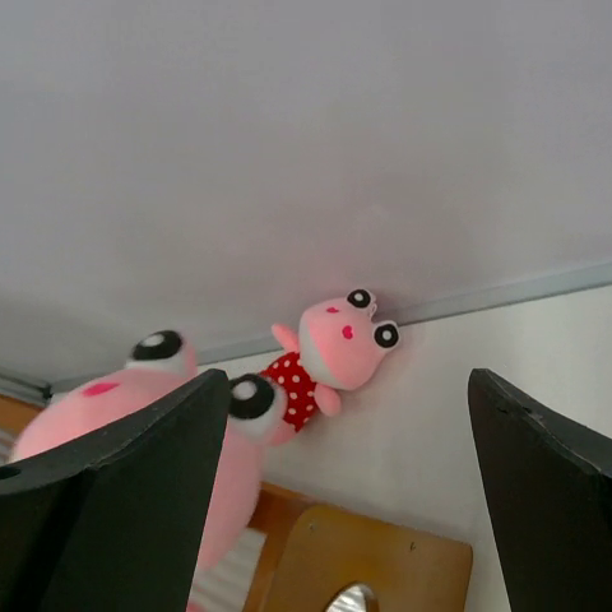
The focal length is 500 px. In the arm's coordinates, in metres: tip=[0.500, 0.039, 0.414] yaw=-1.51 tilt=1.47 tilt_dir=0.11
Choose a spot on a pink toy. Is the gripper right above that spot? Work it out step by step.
Pink toy: pixel (68, 421)
Where the gripper would land: (542, 550)
Offset right in the picture ≈ -0.134 m
Offset up in the picture ≈ 0.010 m
Picture right, in the arm's axes = (cos(yaw), sin(yaw)) = (cos(-1.51), sin(-1.51)) = (0.061, -0.998)
Picture up, in the arm's axes = (-sin(yaw), cos(yaw)) = (0.998, 0.061)
Move = offset right × picture right + offset up × picture up = -0.134 × (0.061, -0.998) + 0.010 × (0.998, 0.061) = (0.002, 0.134) m
Target = tip + move = (0.500, 0.039) + (0.002, 0.134) = (0.502, 0.173) m
Length of the move = √(0.002² + 0.134²) = 0.134 m
Lined up (within 0.02 m)? 0.134 ≥ 0.02, so no
